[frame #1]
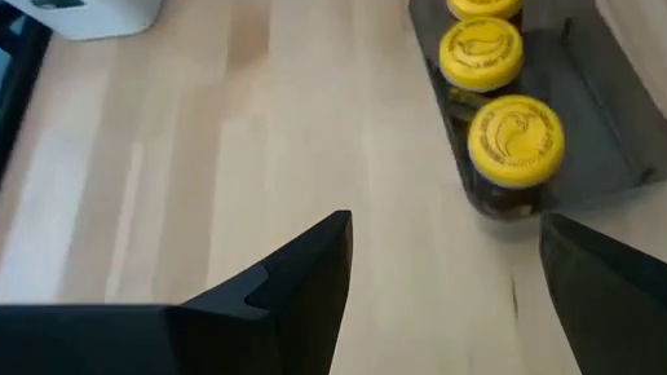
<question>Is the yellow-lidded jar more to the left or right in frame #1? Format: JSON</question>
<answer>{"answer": "right"}</answer>
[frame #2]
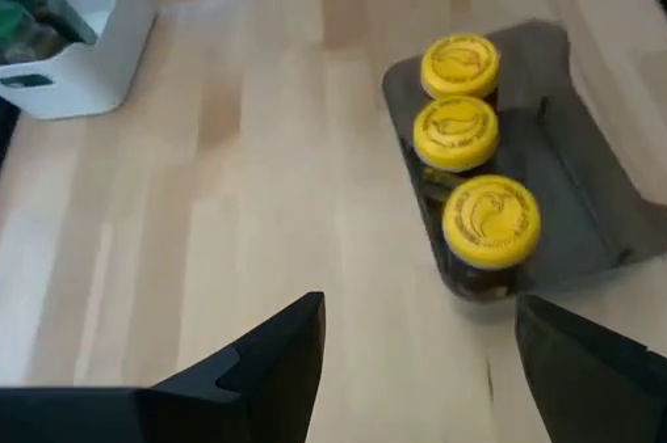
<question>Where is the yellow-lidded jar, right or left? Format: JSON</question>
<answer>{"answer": "right"}</answer>
